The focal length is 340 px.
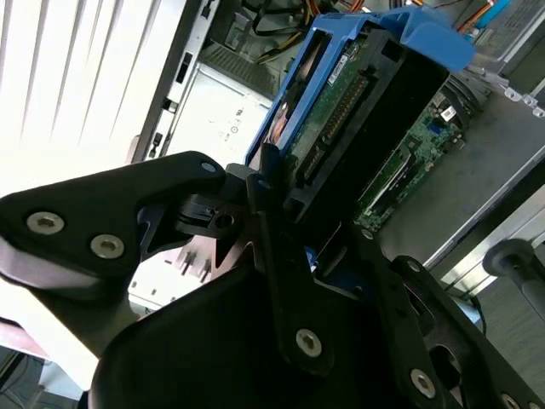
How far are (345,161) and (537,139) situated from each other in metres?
0.32

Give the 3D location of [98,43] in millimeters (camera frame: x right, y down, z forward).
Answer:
(-222, -204, 426)

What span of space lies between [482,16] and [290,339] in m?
0.40

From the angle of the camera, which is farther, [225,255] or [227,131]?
[227,131]

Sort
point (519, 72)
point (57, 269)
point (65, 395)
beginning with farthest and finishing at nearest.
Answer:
point (65, 395) → point (519, 72) → point (57, 269)

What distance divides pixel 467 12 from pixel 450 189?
209mm

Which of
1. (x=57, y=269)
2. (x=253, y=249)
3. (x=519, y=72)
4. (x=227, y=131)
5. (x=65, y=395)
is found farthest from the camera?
(x=65, y=395)

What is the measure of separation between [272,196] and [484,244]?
0.59 metres

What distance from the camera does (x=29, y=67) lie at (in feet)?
1.46

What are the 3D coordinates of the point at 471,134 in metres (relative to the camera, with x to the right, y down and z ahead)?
(0.261, -0.089, 0.437)

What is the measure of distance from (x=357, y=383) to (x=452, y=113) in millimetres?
381

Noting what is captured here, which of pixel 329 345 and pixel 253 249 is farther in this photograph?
pixel 253 249

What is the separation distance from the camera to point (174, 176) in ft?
0.32

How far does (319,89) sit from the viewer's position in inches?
5.41

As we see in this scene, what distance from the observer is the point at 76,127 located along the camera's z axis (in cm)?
48.7

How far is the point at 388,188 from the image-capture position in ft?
1.38

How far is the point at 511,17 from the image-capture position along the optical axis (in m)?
0.31

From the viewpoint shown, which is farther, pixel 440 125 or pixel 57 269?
pixel 440 125

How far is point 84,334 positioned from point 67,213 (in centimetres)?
2.6

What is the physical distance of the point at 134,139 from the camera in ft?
1.60

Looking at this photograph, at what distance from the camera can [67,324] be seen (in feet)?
0.21

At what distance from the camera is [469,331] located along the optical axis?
0.10 meters

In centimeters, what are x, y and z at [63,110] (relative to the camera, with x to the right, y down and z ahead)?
(-29.6, -13.1, 47.4)
